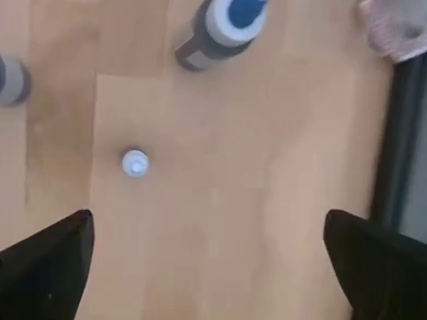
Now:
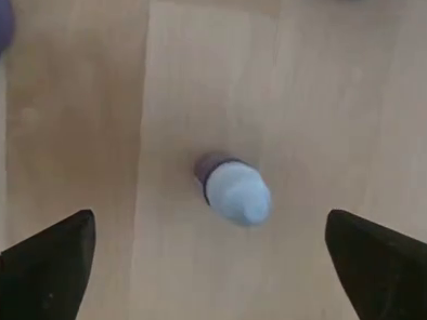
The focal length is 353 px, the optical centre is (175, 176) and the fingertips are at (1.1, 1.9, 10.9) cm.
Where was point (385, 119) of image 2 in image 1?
[218, 132]
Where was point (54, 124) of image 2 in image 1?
[50, 134]
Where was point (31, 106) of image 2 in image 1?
[39, 125]
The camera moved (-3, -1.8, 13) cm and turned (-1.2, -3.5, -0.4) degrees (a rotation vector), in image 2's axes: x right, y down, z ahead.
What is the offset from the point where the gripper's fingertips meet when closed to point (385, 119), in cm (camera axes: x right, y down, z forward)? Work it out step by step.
In image 1: (218, 132)
Lens distortion: small
With the camera's turn undone = (218, 132) rotated by (1.2, 3.5, 0.4) degrees = (241, 124)
Disparity in x = 241 - 385 = -144 px
Pixels from centre = 241 - 175 = 66 px
Depth = (focal length * move right - pixels from centre * move ahead) / disparity = (353 * (-3) - 66 * 13) / (-144) = (-1059 - 858) / (-144) = -1917 / (-144) = 13.3 cm
Right of the camera = (x - centre x) * depth / focal length = (385 - 175) * 13.3 / 353 = 7.9 cm
Down from the camera = (y - centre y) * depth / focal length = (119 - 176) * 13.3 / 353 = -2.1 cm
Offset = (right, down, depth) - fingertips = (7.9, -2.1, 13.3) - (1.1, 1.9, 10.9) = (6.8, -4.0, 2.4) cm
Between the fingers? no
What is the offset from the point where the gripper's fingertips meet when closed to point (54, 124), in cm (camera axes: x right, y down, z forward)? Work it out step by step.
In image 1: (50, 134)
Lens distortion: small
With the camera's turn undone = (50, 134) rotated by (1.2, 3.5, 0.4) degrees = (74, 127)
Disparity in x = 74 - 54 = 20 px
Pixels from centre = 74 - 175 = -101 px
Depth = (focal length * move right - pixels from centre * move ahead) / disparity = (353 * (-3) - (-101) * 13) / 20 = (-1059 - (-1313)) / 20 = 254 / 20 = 12.7 cm
Right of the camera = (x - centre x) * depth / focal length = (54 - 175) * 12.7 / 353 = -4.4 cm
Down from the camera = (y - centre y) * depth / focal length = (124 - 176) * 12.7 / 353 = -1.9 cm
Offset = (right, down, depth) - fingertips = (-4.4, -1.9, 12.7) - (1.1, 1.9, 10.9) = (-5.5, -3.8, 1.8) cm
Between the fingers? no
